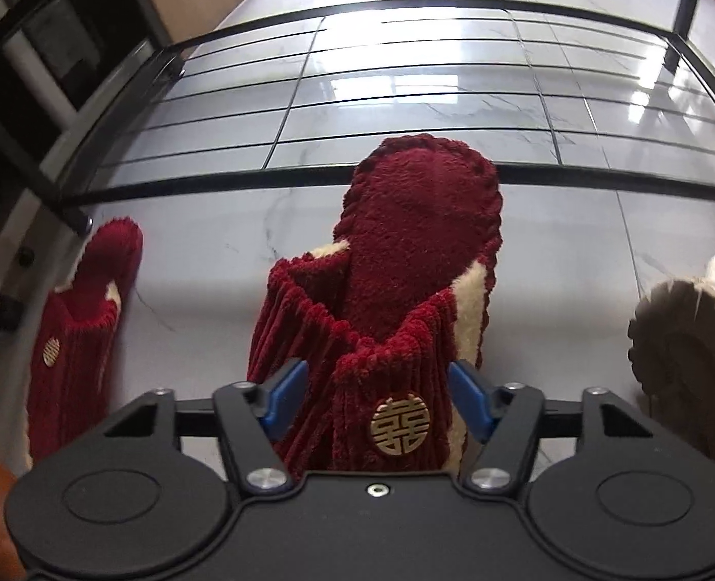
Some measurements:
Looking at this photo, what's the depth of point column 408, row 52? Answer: 39.1 cm.
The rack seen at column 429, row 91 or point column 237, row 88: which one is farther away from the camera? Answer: Point column 237, row 88.
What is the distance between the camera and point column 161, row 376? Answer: 26.8 cm.
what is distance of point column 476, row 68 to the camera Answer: 35.8 cm.
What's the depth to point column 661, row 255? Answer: 23.0 cm.
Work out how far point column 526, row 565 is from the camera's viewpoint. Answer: 3.7 cm.
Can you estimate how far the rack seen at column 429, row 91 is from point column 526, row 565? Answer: 39.7 cm.
